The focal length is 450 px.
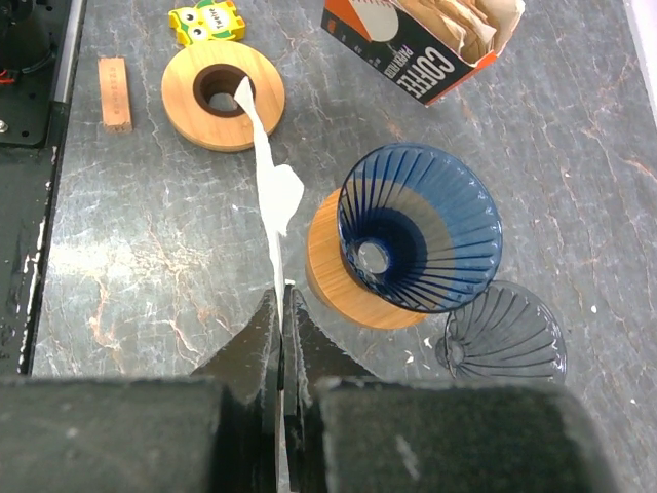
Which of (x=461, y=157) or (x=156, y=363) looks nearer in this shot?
(x=156, y=363)

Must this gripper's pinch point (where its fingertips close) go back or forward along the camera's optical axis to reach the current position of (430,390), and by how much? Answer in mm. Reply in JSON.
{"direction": "back", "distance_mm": 115}

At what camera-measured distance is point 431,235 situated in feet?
0.963

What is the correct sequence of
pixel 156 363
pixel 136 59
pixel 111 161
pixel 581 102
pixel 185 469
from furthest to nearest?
pixel 581 102 → pixel 136 59 → pixel 111 161 → pixel 156 363 → pixel 185 469

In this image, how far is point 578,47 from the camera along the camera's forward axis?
2.019ft

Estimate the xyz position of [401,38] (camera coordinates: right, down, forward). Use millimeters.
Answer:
(63, -181, 392)

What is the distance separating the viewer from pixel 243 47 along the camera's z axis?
44.4 cm

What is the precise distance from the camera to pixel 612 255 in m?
0.533

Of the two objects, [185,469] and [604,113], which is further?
[604,113]

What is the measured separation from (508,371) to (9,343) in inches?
16.66

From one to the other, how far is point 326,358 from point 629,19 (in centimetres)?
78.9

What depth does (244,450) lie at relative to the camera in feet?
0.164

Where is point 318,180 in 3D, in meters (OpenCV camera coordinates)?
(-0.011, -0.067, 0.455)

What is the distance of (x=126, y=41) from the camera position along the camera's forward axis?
43.9 centimetres

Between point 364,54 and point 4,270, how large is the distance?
39.8cm

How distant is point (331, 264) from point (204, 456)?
24.6 centimetres

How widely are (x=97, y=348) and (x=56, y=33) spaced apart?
0.309m

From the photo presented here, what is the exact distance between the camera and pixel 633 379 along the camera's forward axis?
0.494 meters

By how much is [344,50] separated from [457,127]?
0.156 meters

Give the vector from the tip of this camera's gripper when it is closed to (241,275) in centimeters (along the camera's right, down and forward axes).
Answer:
(-6.6, 1.0, 25.7)

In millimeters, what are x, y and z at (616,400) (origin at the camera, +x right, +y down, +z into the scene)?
(294, 158, 481)

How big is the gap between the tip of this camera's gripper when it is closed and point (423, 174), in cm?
15.2

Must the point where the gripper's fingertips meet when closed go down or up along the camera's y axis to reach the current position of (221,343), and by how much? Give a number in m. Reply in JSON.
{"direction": "down", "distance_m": 0.069}

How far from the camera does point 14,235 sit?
0.359 m

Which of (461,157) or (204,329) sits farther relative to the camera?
(461,157)

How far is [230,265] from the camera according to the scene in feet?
1.331

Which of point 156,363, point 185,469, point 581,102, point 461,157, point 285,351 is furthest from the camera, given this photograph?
point 581,102
